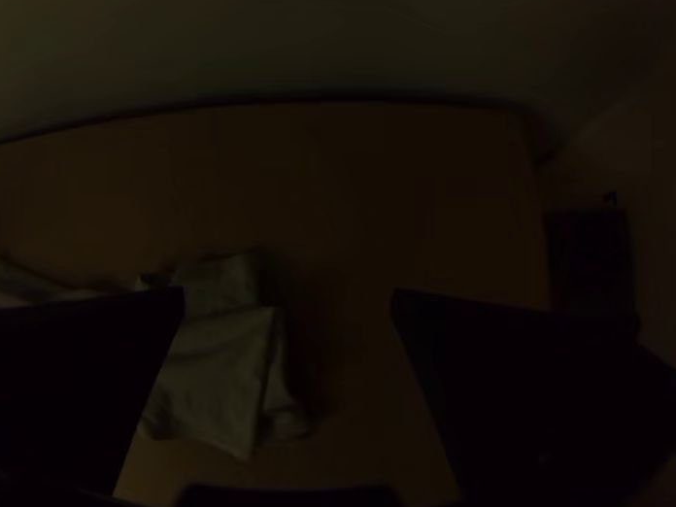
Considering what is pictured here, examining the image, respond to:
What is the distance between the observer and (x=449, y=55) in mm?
354

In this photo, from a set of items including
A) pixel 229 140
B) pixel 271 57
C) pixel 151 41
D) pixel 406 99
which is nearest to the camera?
pixel 151 41

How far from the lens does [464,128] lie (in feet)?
1.338

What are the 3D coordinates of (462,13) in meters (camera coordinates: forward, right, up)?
(0.277, 0.149, 0.252)

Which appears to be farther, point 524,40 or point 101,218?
point 101,218

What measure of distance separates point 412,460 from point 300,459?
0.133 meters

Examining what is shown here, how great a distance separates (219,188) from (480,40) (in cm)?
37.6

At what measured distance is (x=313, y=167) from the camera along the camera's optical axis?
38.9cm

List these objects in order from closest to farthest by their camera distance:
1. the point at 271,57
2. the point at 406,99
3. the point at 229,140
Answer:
the point at 271,57
the point at 229,140
the point at 406,99

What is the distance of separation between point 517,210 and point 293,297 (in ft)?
0.998

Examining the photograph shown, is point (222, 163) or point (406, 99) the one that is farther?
point (406, 99)

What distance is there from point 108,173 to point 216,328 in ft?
0.890

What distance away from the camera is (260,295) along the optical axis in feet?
1.178

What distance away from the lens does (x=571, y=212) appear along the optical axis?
1.017 m

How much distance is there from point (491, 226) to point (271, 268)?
273mm

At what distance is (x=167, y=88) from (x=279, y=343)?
0.364m

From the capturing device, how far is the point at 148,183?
376 mm

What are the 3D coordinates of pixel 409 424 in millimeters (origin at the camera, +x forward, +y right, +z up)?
(352, 89, -203)

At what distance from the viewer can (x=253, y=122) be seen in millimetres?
395

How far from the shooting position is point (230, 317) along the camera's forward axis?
334 mm

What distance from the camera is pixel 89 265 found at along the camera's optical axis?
354 millimetres

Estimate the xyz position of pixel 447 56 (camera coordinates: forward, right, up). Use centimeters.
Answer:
(35.7, 14.9, 24.3)

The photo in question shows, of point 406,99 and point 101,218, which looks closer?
point 101,218
